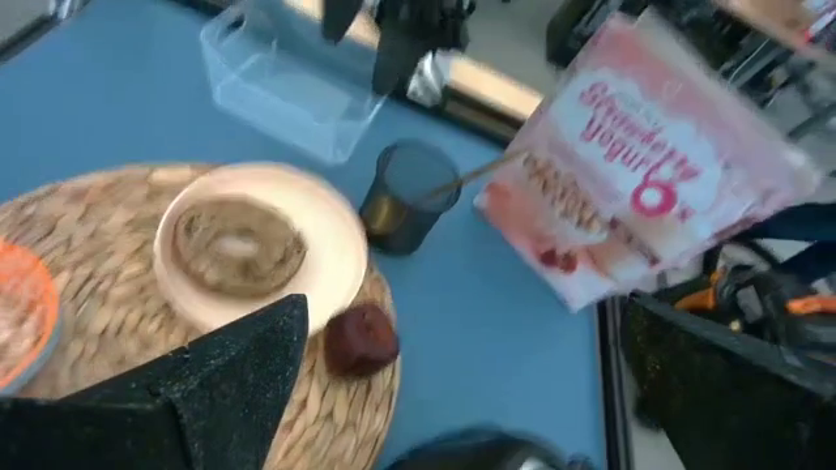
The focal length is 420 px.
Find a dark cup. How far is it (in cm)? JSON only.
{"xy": [401, 209], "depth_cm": 39.9}
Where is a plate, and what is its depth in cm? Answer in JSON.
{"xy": [274, 183], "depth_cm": 43.2}
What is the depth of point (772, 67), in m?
3.296
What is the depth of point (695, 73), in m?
0.331
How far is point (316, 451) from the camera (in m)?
0.339
